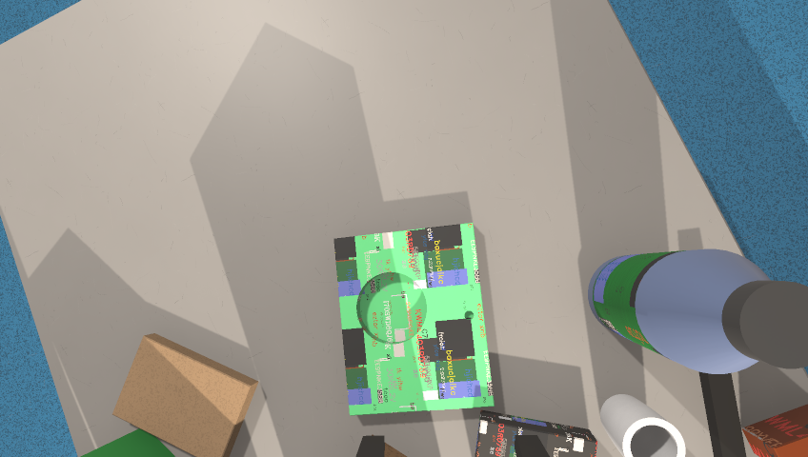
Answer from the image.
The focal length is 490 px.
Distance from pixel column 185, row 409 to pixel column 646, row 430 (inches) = 13
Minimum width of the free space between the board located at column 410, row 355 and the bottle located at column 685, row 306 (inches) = 3
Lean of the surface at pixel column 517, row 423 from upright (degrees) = 1
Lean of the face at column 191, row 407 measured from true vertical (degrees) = 90
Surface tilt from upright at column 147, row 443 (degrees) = 0
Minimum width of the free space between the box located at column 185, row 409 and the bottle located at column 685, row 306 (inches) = 10
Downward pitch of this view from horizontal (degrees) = 80
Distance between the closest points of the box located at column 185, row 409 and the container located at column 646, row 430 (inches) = 10
